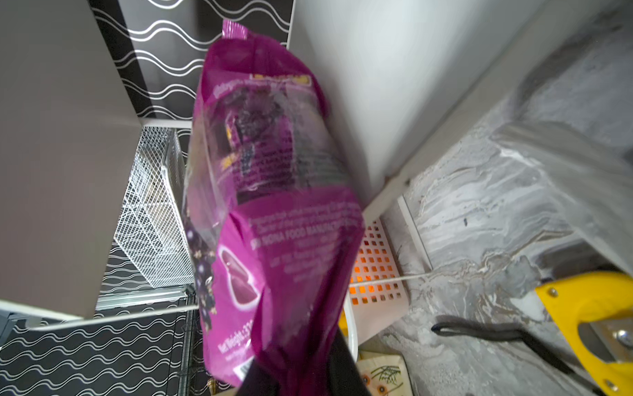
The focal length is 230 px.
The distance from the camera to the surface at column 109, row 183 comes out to nineteen centimetres.
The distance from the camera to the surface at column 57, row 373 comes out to sixty-seven centimetres.
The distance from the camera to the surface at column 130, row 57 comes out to thirty centimetres.
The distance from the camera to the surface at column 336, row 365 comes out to seven centimetres.
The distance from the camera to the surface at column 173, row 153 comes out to thirty-three centimetres.
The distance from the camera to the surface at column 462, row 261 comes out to twenty-four centimetres.
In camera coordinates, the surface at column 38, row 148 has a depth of twelve centimetres.
